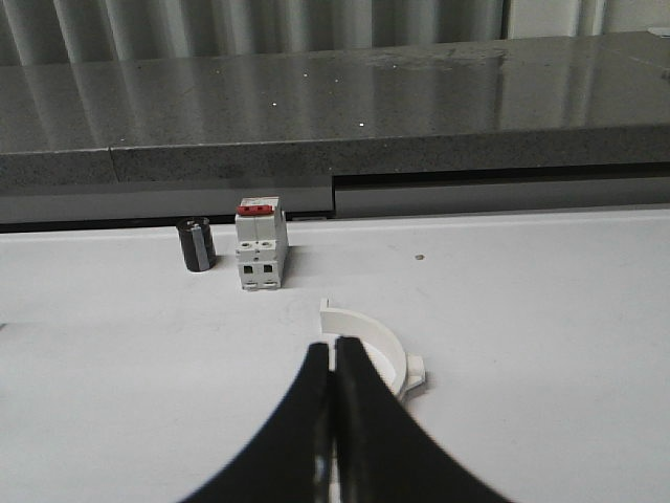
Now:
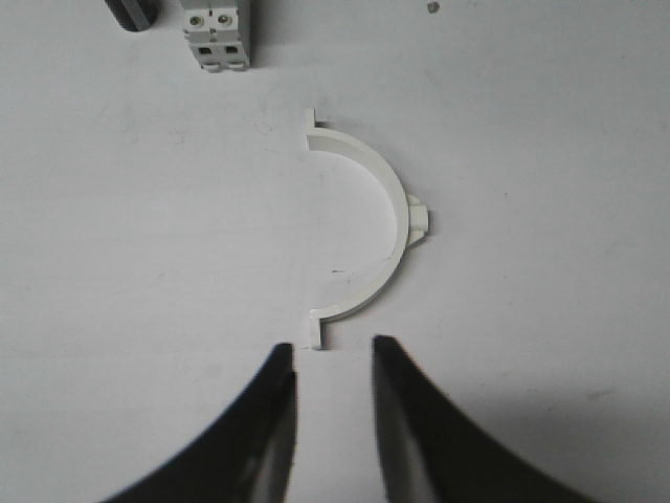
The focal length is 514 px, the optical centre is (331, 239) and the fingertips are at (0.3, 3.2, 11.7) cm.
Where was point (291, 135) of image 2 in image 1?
[308, 324]
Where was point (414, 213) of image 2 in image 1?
[411, 361]
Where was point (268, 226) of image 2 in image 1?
[281, 381]
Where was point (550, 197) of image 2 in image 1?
[533, 362]
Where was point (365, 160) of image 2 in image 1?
[369, 332]
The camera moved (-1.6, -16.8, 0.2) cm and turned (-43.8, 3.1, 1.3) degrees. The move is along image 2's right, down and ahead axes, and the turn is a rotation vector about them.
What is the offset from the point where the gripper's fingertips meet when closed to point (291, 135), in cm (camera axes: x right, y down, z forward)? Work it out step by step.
In image 1: (308, 324)
Lens distortion: small
Corrected for the turn = (308, 324) rotated by (43.8, -3.1, -1.3) degrees = (268, -113)
Shift in y = -113 - 135 = -248 px
Pixels from centre = -113 - 239 = -352 px
Depth = (focal length * move down - pixels from centre * move ahead) / shift = (514 * (-16.8) - (-352) * 0.2) / (-248) = (-8635.2 - (-70.4)) / (-248) = -8564.8 / (-248) = 34.5 cm
Right of the camera = (x - centre x) * depth / focal length = (291 - 331) * 34.5 / 514 = -2.7 cm
Down from the camera = (y - centre y) * depth / focal length = (135 - 239) * 34.5 / 514 = -7.0 cm
From the fingertips = (right, down, depth) - fingertips = (-2.7, -7.0, 34.5) - (0.3, 3.2, 11.7) = (-3.0, -10.2, 22.8) cm
Would the fingertips close on that exact spot? no
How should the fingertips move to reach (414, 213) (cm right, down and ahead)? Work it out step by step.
In image 1: (411, 361)
Lens distortion: small
Corrected for the turn = (411, 361) rotated by (43.8, -3.1, -1.3) degrees = (388, -64)
Shift in y = -64 - 213 = -277 px
Pixels from centre = -64 - 239 = -303 px
Depth = (focal length * move down - pixels from centre * move ahead) / shift = (514 * (-16.8) - (-303) * 0.2) / (-277) = (-8635.2 - (-60.6)) / (-277) = -8574.6 / (-277) = 31.0 cm
Right of the camera = (x - centre x) * depth / focal length = (414 - 331) * 31.0 / 514 = 5.0 cm
Down from the camera = (y - centre y) * depth / focal length = (213 - 239) * 31.0 / 514 = -1.6 cm
From the fingertips = (right, down, depth) - fingertips = (5.0, -1.6, 31.0) - (0.3, 3.2, 11.7) = (4.7, -4.8, 19.3) cm
Would the fingertips close on that exact spot? no
